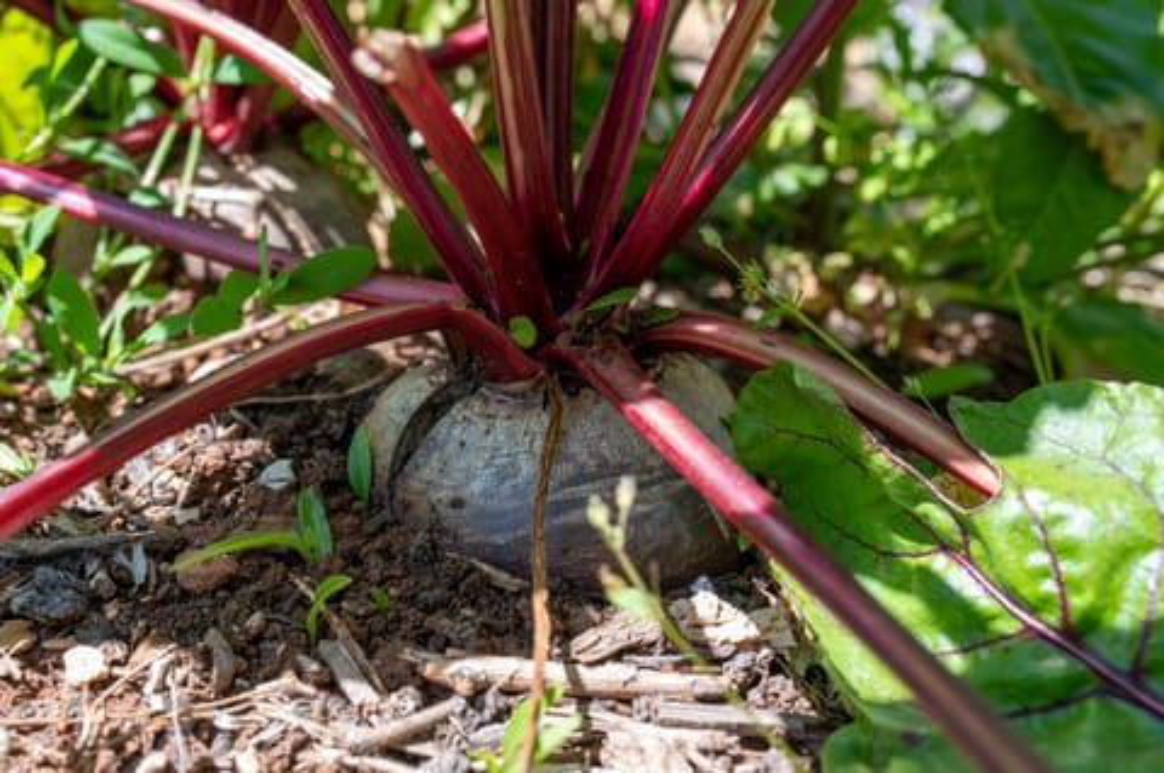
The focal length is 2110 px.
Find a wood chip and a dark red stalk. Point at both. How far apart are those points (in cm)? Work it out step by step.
Wood chip: at (571, 679), depth ≈ 52.5 cm
Dark red stalk: at (837, 376), depth ≈ 54.3 cm
Offset in the image plane ≈ 10.2 cm
Depth offset = 54.3 − 52.5 = 1.8 cm
Straight-line distance = √(offset in the image plane² + depth offset²) = √(10.2² + 1.8²) = 10.4 cm
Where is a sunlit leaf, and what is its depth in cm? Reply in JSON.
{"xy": [129, 47], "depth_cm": 62.9}
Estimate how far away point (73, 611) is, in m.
0.535
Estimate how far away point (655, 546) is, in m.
0.554
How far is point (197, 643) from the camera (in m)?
0.528
